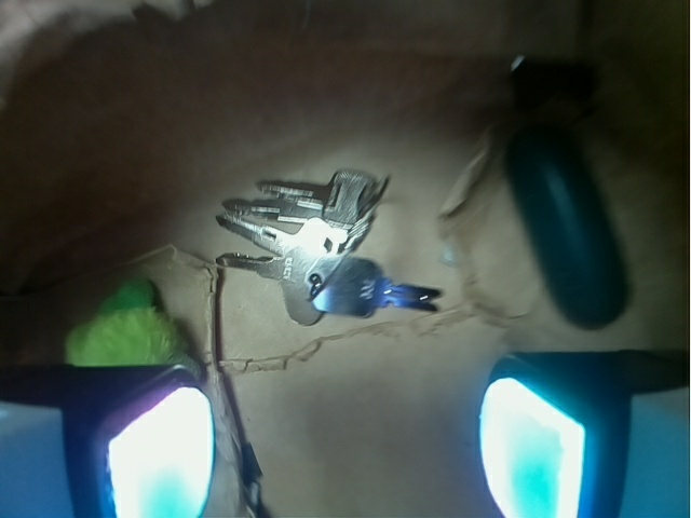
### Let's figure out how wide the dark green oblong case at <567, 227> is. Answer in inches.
1.0 inches

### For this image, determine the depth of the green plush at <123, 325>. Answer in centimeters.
12.3 centimeters

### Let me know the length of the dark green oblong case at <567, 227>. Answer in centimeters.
7.4 centimeters

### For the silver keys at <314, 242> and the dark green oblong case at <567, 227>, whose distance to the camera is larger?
The silver keys

